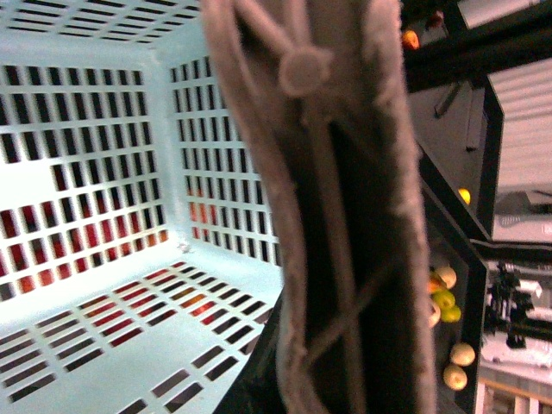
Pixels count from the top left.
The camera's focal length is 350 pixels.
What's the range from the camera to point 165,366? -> 235 mm
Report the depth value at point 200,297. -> 299 mm
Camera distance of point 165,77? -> 320 mm
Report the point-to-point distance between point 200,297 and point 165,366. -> 72 mm
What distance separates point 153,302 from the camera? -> 292 mm
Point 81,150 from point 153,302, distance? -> 141 mm
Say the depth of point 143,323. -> 270 mm
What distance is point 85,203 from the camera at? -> 294 mm
